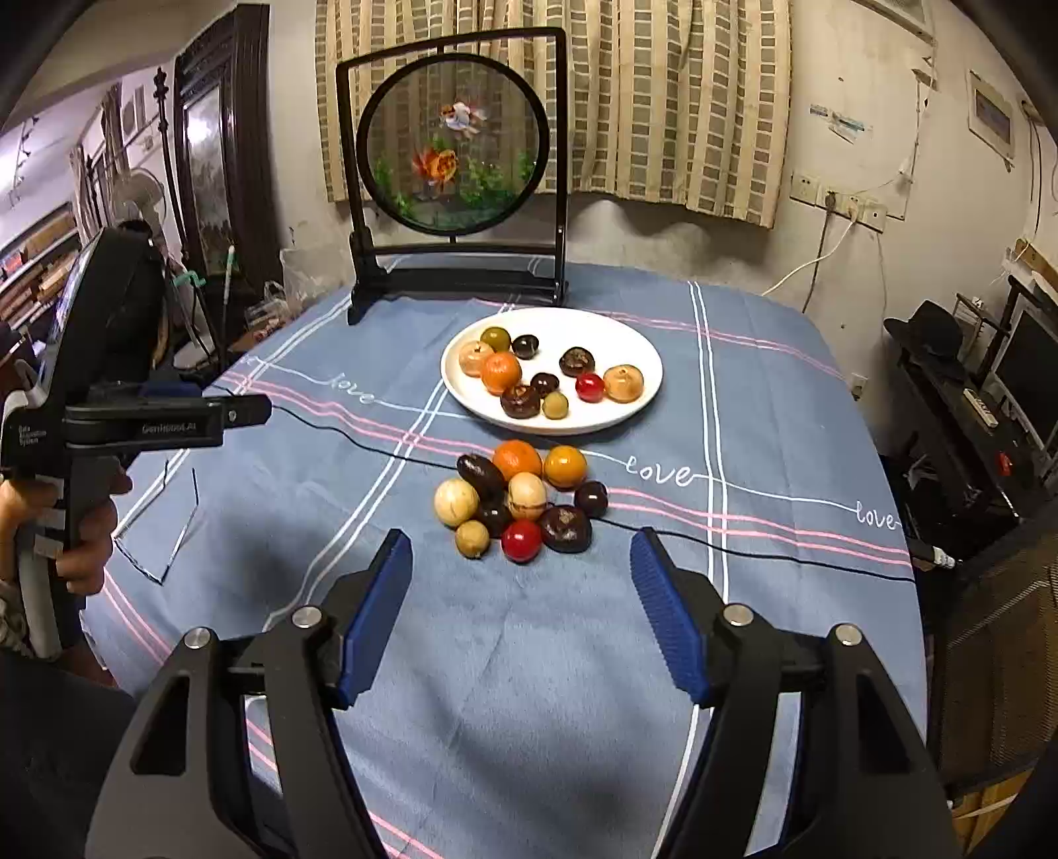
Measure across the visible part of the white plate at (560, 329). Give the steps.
Real size ≈ 25.4 cm
Edge pixels: (441, 362), (661, 380)
Apparent size = √((661 − 441)² + (380 − 362)²) = 221 px
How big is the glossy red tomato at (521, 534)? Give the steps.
Real size ≈ 3.3 cm
Edge pixels: (521, 520), (521, 562)
Apparent size = 562 − 520 = 42 px
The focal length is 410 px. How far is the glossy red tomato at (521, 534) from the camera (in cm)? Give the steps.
Distance from the camera = focal length × real size / apparent size = 410 × 3.3 / 42 = 32.2 cm
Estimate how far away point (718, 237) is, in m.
0.997
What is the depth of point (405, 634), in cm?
25.8
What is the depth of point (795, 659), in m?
0.062
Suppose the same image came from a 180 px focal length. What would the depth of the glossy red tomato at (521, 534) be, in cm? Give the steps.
Distance from the camera = focal length × real size / apparent size = 180 × 3.3 / 42 = 14.1 cm
